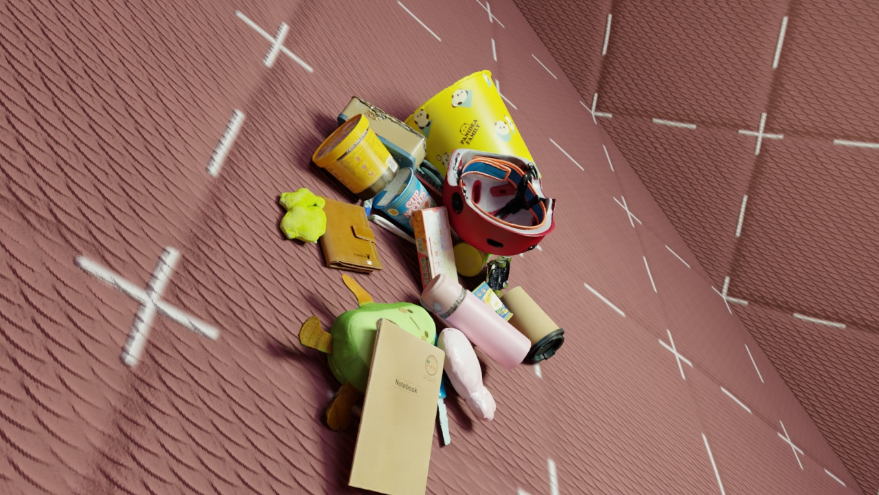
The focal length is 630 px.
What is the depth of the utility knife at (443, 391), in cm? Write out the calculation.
Edges: (436, 338), (446, 445)
Physical span parallel to the image plane ≈ 16.9 cm
Span in pixels = √((446 − 436)² + (445 − 338)²) = 107 px
Depth = focal length × physical span ÷ span in pixels = 630 × 16.9 ÷ 107 = 99.5 cm
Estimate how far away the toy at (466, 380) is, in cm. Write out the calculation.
Edges: (445, 328), (486, 420)
Physical span parallel to the image plane ≈ 16.2 cm
Span in pixels = √((486 − 445)² + (420 − 328)²) = 101 px
Depth = focal length × physical span ÷ span in pixels = 630 × 16.2 ÷ 101 = 101.0 cm
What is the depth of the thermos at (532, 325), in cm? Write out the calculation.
Edges: (518, 286), (547, 359)
Physical span parallel to the image plane ≈ 15.5 cm
Span in pixels = √((547 − 518)² + (359 − 286)²) = 79 px
Depth = focal length × physical span ÷ span in pixels = 630 × 15.5 ÷ 79 = 123.6 cm
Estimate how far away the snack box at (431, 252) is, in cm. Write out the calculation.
Edges: (440, 206), (453, 281)
Physical span parallel to the image plane ≈ 13.6 cm
Span in pixels = √((453 − 440)² + (281 − 206)²) = 76 px
Depth = focal length × physical span ÷ span in pixels = 630 × 13.6 ÷ 76 = 112.7 cm
